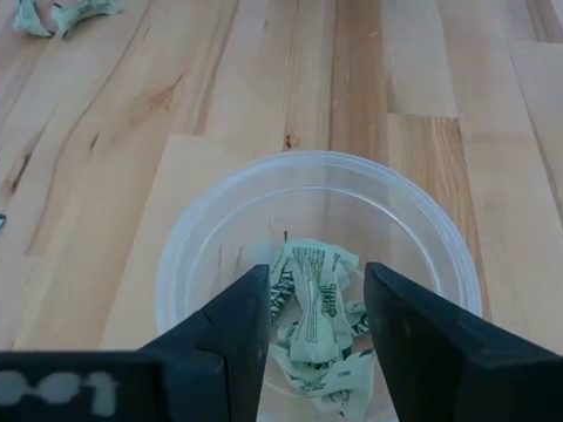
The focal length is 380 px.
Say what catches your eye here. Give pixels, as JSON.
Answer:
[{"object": "clear cup", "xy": [190, 235]}]

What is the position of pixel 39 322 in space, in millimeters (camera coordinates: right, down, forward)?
(-112, 52, 175)

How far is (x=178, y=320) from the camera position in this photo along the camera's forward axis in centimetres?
12.0

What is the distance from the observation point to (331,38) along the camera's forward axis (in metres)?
0.275

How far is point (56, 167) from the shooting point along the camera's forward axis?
0.728 feet

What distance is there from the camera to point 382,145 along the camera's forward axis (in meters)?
0.222

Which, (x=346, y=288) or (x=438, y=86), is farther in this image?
(x=438, y=86)

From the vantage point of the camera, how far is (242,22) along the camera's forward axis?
0.945 ft

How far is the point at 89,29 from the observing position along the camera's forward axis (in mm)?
290

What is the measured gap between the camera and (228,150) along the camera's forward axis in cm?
22.4

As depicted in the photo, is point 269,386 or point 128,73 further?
point 128,73

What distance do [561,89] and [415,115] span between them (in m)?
0.100

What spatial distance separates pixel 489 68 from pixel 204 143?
0.645ft

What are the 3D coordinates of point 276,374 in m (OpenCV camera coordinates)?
(-0.002, 0.069, 0.160)

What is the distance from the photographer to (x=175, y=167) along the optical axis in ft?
0.720

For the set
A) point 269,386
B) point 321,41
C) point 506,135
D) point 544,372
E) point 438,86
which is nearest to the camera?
point 544,372

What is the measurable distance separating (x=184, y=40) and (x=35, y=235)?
0.555 feet

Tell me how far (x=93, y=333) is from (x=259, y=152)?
12.6cm
